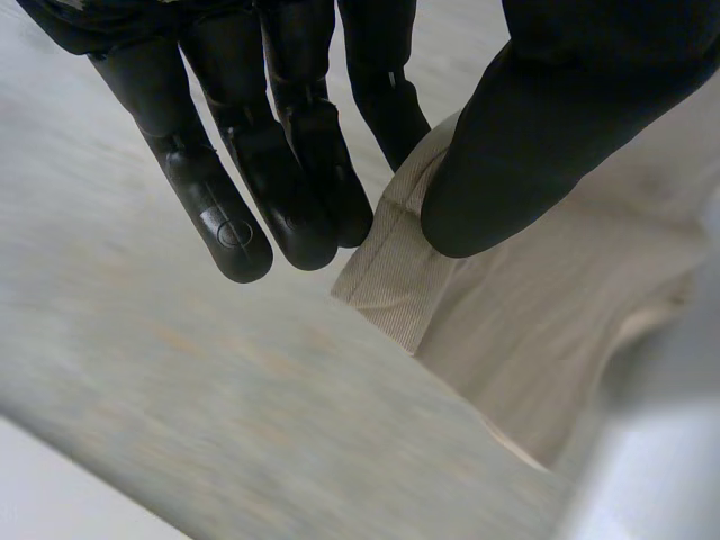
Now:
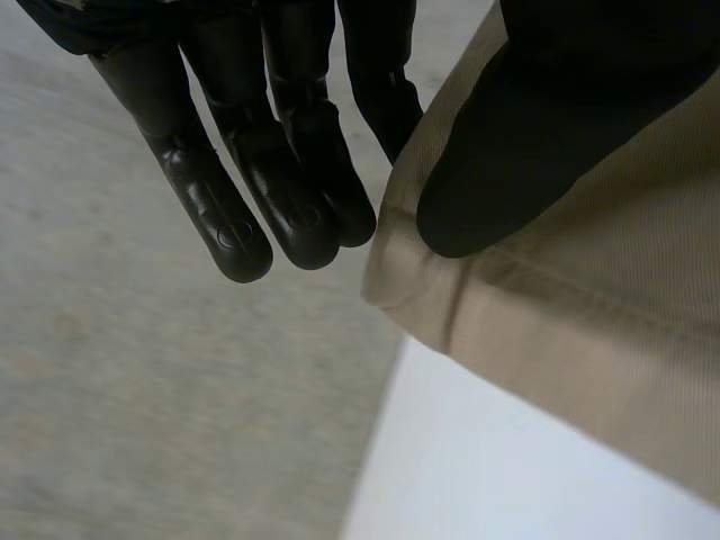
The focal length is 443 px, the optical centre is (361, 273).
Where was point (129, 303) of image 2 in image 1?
[364, 327]
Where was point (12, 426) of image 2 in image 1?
[256, 417]
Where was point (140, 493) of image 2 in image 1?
[344, 504]
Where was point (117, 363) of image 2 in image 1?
[345, 380]
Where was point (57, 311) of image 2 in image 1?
[306, 324]
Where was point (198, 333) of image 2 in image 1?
[418, 365]
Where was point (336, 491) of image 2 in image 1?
out of view
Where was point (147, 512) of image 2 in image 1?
[348, 524]
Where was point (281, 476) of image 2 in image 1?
[476, 524]
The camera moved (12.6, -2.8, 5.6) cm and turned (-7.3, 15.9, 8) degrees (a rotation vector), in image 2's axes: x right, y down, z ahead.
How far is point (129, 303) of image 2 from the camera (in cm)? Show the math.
Match in image 1: (364, 327)
Lens distortion: small
With the camera's turn undone = (364, 327) rotated by (7.3, -15.9, -8) degrees = (243, 279)
Disparity in x = 243 - 129 = 114 px
Pixels from centre = 243 - 361 = -118 px
Depth = (focal length * move right - pixels from centre * move ahead) / disparity = (443 * 12.6 - (-118) * 5.6) / 114 = (5581.8 - (-660.8)) / 114 = 6242.6 / 114 = 54.8 cm
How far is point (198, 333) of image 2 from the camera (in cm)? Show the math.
Match in image 1: (418, 365)
Lens distortion: small
With the camera's turn undone = (418, 365) rotated by (7.3, -15.9, -8) degrees = (303, 307)
Disparity in x = 303 - 198 = 105 px
Pixels from centre = 303 - 361 = -58 px
Depth = (focal length * move right - pixels from centre * move ahead) / disparity = (443 * 12.6 - (-58) * 5.6) / 105 = (5581.8 - (-324.8)) / 105 = 5906.6 / 105 = 56.3 cm
